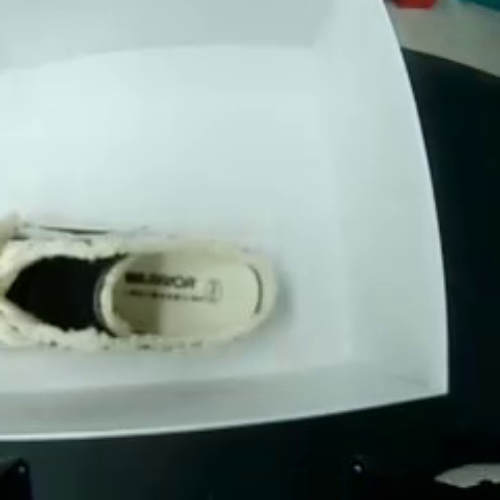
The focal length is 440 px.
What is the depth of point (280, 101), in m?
0.341
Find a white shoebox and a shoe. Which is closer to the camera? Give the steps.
White shoebox: at (209, 88), depth ≈ 33.9 cm
Shoe: at (11, 286), depth ≈ 27.9 cm
Comparison: 27.9 < 33.9
Closer to the camera: shoe
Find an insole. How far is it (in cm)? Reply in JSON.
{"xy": [182, 292], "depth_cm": 31.7}
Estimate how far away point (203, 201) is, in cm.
34.0
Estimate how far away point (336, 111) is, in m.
0.316
